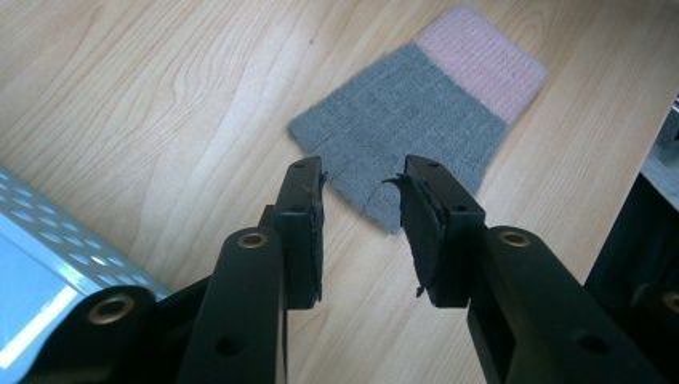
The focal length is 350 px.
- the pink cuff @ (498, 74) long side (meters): 0.09
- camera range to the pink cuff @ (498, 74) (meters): 0.24
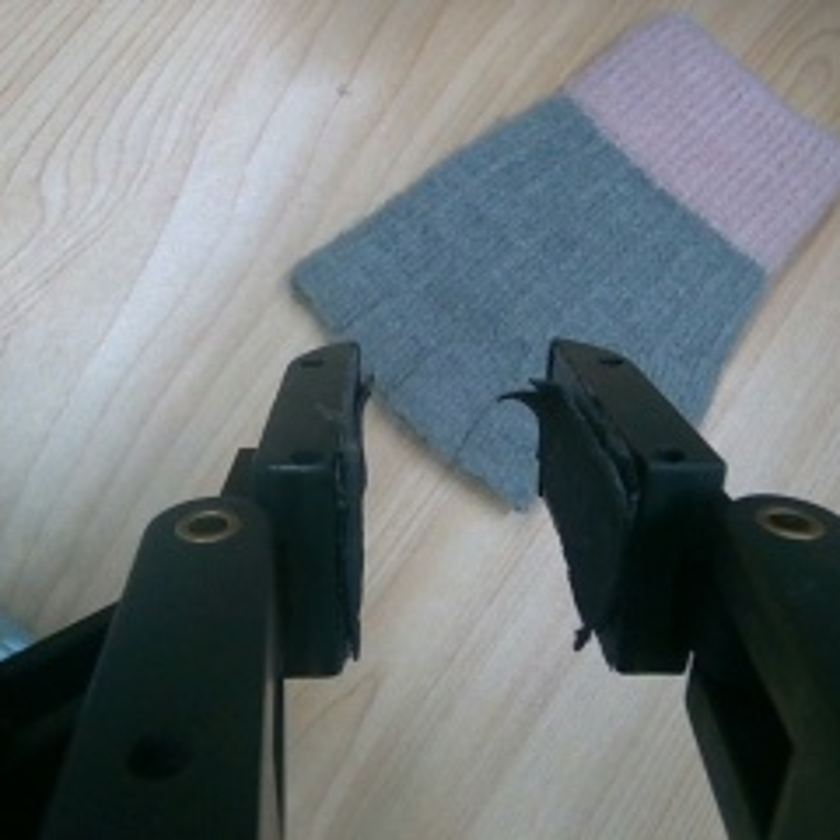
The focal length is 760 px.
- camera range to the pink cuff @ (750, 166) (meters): 0.24
